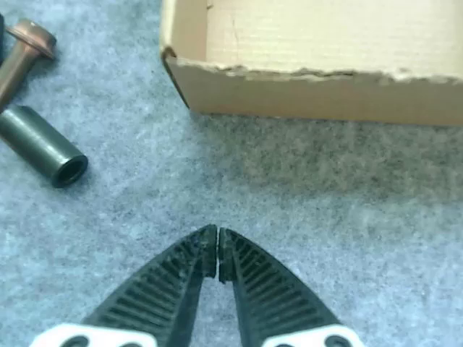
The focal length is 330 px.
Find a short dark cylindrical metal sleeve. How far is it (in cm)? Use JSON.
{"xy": [31, 136], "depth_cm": 12.9}
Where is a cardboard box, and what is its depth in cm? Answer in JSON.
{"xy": [381, 61], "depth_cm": 14.6}
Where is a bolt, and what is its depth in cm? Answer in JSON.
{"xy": [36, 43], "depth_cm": 13.8}
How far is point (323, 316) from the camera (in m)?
0.084
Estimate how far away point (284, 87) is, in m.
0.103
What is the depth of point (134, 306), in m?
0.087
